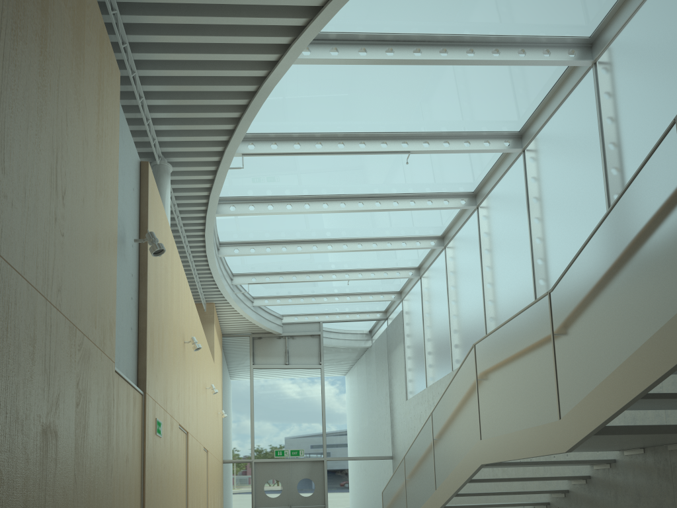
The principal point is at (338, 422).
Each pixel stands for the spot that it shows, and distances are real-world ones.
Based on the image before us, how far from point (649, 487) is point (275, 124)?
6.12 meters

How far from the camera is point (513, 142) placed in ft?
26.3

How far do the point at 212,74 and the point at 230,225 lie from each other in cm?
449

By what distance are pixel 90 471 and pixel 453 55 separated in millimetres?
5813

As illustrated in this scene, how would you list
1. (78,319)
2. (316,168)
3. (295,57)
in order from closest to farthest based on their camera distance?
(78,319)
(295,57)
(316,168)

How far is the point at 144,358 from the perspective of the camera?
4.71m

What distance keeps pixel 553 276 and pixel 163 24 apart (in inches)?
204

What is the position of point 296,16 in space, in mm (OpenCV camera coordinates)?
(-370, -3567, 4945)

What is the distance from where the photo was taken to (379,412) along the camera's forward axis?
16.0m

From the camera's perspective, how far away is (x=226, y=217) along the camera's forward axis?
9.66 m

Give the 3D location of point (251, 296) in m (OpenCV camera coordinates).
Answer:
(-2.16, -3.14, 13.97)

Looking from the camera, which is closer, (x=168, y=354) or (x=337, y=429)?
(x=168, y=354)

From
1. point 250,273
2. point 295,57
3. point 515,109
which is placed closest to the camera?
point 295,57

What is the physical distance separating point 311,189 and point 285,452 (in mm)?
7958

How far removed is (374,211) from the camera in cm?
945

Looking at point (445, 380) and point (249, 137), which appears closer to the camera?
point (249, 137)

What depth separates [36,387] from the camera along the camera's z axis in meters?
2.33

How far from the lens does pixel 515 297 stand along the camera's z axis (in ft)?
27.4

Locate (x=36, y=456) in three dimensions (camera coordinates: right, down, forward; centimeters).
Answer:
(-125, 14, 232)

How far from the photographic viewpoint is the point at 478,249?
9.66 meters

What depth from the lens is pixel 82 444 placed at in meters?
2.94

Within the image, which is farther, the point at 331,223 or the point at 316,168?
the point at 331,223

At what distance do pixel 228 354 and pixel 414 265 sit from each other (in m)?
5.79
